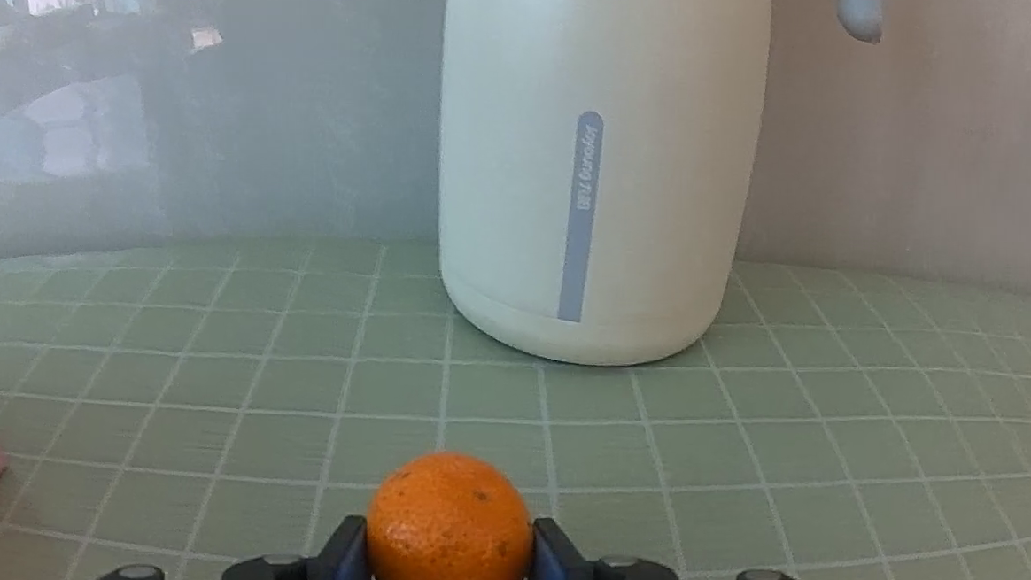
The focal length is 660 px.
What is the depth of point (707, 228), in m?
0.221
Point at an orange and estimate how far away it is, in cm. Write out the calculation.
Location: (448, 523)
Opposite edges: (368, 537), (531, 537)
Size in the image = 531 - 368 = 163 px
Actual size ≈ 3.1 cm
Depth = focal length · actual size / size in the image = 660 · 3.1 / 163 = 12.6 cm
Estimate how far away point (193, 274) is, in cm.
30.8
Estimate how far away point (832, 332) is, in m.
0.272
